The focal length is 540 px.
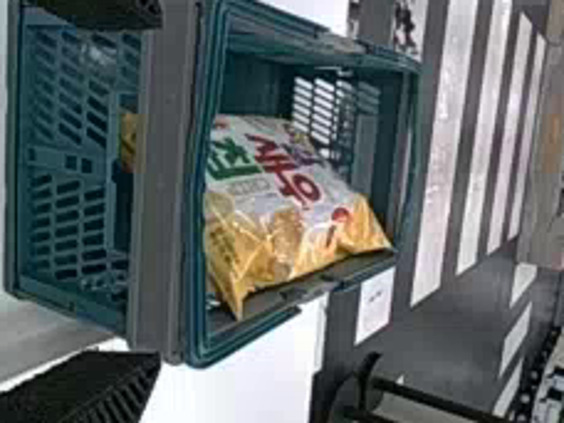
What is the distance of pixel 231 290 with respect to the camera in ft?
1.128

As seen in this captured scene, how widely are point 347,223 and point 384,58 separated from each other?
0.482 feet

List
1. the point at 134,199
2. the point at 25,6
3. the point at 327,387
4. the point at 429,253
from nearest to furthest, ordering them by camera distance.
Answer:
the point at 134,199 < the point at 25,6 < the point at 327,387 < the point at 429,253

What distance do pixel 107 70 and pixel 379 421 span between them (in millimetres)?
2477

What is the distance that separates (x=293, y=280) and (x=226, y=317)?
87 millimetres

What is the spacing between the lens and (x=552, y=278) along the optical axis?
1007.3 centimetres

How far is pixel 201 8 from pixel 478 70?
374.8 cm

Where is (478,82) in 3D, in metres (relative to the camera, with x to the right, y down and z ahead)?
(1.411, -0.926, 3.663)

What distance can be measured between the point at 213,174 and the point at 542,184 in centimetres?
684.6

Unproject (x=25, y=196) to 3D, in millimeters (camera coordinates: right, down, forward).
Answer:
(-159, -10, 366)

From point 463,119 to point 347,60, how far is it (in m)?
3.330

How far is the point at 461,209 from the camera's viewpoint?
385.0cm

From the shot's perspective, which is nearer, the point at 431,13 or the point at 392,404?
the point at 431,13

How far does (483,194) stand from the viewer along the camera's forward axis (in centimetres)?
433.3

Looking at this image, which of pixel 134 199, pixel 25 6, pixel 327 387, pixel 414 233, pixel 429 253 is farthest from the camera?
pixel 429 253

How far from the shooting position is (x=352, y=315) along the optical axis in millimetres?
2612

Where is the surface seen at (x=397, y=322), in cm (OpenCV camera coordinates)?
(68.9, 66.3, 315.2)

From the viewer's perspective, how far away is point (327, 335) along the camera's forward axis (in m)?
2.436

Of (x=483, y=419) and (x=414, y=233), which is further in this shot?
(x=414, y=233)

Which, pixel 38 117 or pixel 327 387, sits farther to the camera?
pixel 327 387

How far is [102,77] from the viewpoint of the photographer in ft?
1.078

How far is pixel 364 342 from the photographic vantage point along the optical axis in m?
2.808

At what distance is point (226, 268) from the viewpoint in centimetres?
34.5
